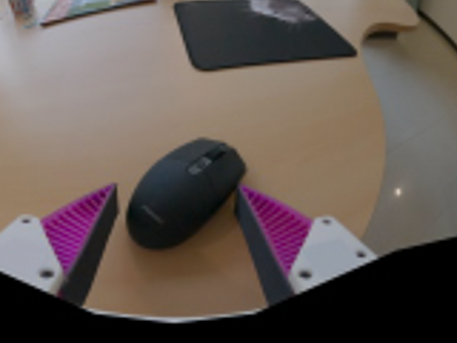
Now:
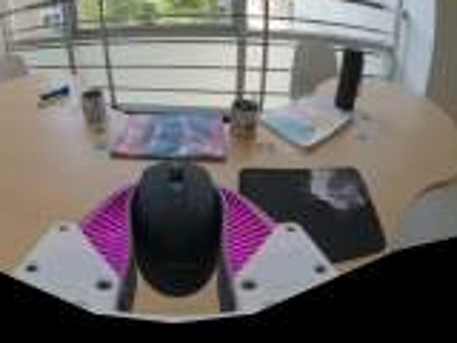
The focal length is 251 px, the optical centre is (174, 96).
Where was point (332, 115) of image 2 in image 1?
out of view
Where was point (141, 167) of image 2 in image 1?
[73, 24]
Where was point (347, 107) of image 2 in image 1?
out of view
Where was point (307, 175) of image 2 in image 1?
[244, 1]
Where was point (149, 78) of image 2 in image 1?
out of view
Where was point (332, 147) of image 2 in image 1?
out of view
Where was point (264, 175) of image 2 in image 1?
[199, 4]
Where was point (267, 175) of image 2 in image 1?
[202, 4]
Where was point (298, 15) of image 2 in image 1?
out of view
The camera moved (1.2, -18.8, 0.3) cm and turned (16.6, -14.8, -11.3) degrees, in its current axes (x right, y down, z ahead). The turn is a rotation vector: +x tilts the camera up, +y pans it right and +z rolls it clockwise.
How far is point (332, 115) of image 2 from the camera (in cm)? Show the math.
Same point in image 1: out of view, so can't triangulate
Depth ≈ 67.4 cm
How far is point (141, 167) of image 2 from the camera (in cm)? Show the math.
Same point in image 1: (73, 24)
Lens distortion: too large to triangulate
Depth ≈ 54.8 cm
